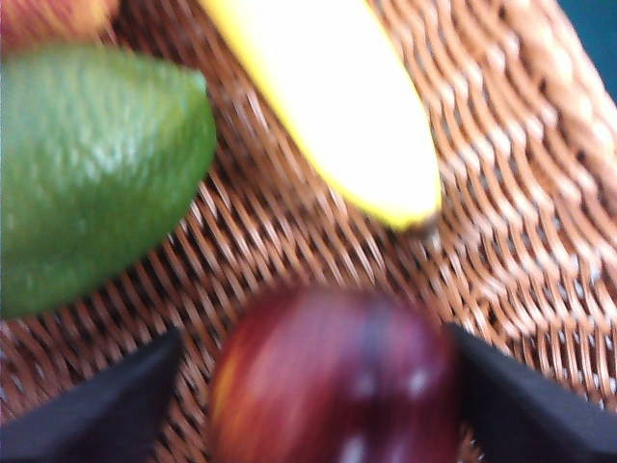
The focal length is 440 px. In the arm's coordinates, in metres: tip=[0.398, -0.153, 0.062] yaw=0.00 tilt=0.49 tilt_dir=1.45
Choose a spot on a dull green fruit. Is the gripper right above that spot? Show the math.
Dull green fruit: at (91, 174)
Where the gripper would land: (319, 337)
Offset right in the picture ≈ -0.051 m
Offset up in the picture ≈ 0.039 m
Picture right, in the arm's axes = (cos(yaw), sin(yaw)) = (cos(0.00), sin(0.00)) = (1.000, 0.000)
Picture up, in the arm's axes = (-sin(yaw), cos(yaw)) = (0.000, 1.000)
Move = offset right * picture right + offset up * picture up = -0.051 * (1.000, 0.000) + 0.039 * (0.000, 1.000) = (-0.051, 0.039) m
Target = tip + move = (0.398, -0.153) + (-0.051, 0.039) = (0.347, -0.114) m
Distance to move = sqrt((-0.051)^2 + 0.039^2) = 0.064 m
Lined up (within 0.02 m)? 0.064 >= 0.02, so no
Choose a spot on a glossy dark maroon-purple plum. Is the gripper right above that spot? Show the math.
Glossy dark maroon-purple plum: at (332, 381)
Where the gripper would land: (319, 337)
Offset right in the picture ≈ 0.001 m
Offset up in the picture ≈ -0.005 m
Picture right, in the arm's axes = (cos(yaw), sin(yaw)) = (cos(0.00), sin(0.00)) = (1.000, 0.000)
Picture up, in the arm's axes = (-sin(yaw), cos(yaw)) = (0.000, 1.000)
Move = offset right * picture right + offset up * picture up = 0.001 * (1.000, 0.000) + (-0.005) * (0.000, 1.000) = (0.001, -0.005) m
Target = tip + move = (0.398, -0.153) + (0.001, -0.005) = (0.399, -0.158) m
Distance to move = sqrt(0.001^2 + (-0.005)^2) = 0.005 m
Lined up (within 0.02 m)? 0.005 < 0.02, so yes
